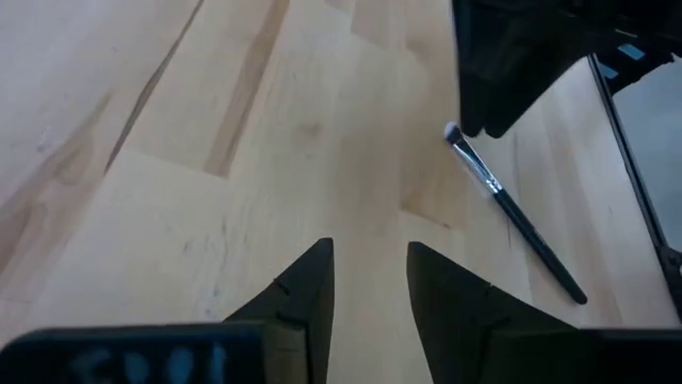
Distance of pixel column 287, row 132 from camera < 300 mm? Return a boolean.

True

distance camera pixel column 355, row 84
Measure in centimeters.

21.2 cm

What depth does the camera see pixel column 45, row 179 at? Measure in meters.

0.124 m

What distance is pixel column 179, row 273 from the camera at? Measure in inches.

5.1 in

